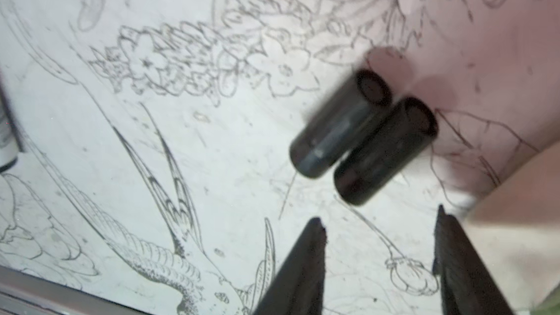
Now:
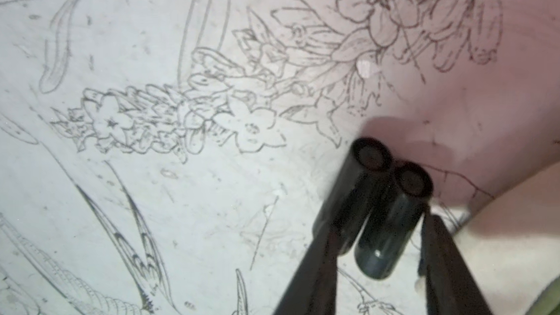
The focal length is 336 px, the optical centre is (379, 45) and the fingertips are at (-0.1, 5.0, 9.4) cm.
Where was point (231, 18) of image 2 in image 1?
out of view
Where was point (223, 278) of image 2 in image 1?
[252, 227]
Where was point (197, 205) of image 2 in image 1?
[228, 150]
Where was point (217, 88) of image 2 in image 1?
[251, 26]
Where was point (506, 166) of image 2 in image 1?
[556, 116]
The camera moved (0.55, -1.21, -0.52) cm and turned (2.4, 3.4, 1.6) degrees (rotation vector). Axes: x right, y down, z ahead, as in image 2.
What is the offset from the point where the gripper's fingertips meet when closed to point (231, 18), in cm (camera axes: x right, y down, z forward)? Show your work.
Same point in image 1: out of view, so can't triangulate
Depth ≈ 9.0 cm
Right of the camera = (x - centre x) · depth / focal length = (231 - 379) · 9.0 / 336 = -4.0 cm
Down from the camera = (y - centre y) · depth / focal length = (18 - 45) · 9.0 / 336 = -0.7 cm
Offset = (right, down, depth) - fingertips = (-4.0, -0.7, 9.0) - (-0.1, 5.0, 9.4) = (-3.9, -5.7, -0.4) cm
Is that point where the fingertips would close? no
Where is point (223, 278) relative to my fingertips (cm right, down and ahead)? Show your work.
Same point in image 1: (252, 227)
Lens distortion: small, but non-square pixels can throw off triangulation
Depth ≈ 13.8 cm
Right of the camera ≈ -6.4 cm
Down from the camera ≈ 9.0 cm
Offset = (right, down, depth) - fingertips = (-6.4, 9.0, 13.8) - (-0.1, 5.0, 9.4) = (-6.3, 4.0, 4.4) cm
Is that point where the fingertips would close? no
